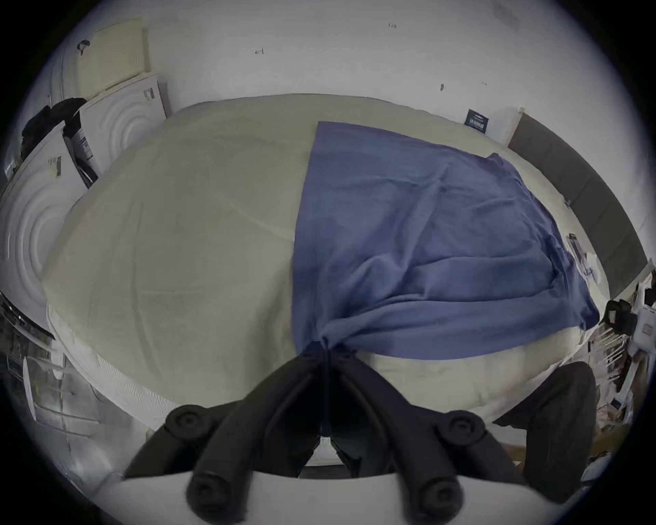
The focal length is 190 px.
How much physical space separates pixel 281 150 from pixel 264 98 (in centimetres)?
67.7

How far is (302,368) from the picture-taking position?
0.08m

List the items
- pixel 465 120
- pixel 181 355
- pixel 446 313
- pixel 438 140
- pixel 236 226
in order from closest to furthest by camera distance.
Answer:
pixel 181 355 → pixel 446 313 → pixel 236 226 → pixel 438 140 → pixel 465 120

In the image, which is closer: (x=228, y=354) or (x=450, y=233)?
(x=228, y=354)

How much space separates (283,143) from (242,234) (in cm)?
21.5

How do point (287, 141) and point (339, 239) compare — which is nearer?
point (339, 239)

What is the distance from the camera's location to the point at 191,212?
0.20 m

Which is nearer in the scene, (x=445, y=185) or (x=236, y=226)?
(x=236, y=226)

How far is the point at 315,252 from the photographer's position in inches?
6.91

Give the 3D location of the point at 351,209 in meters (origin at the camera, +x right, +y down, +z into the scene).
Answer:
(0.025, -0.059, 0.204)

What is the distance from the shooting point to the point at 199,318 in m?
0.14

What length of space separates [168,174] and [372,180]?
1.162 feet

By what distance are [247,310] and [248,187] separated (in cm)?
15.9

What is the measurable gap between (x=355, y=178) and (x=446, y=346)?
0.717 ft

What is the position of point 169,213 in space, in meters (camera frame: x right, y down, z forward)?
(-0.212, -0.067, 0.196)

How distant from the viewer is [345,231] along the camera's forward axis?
188 millimetres

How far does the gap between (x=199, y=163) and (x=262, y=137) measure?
0.430 ft

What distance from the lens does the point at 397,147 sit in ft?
0.95

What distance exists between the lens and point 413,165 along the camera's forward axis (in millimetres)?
267

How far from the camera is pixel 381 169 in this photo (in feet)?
0.83

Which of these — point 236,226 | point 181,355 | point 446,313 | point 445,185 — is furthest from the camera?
point 445,185

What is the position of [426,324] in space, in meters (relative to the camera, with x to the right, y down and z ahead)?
(0.085, 0.053, 0.149)

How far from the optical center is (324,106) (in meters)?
0.51
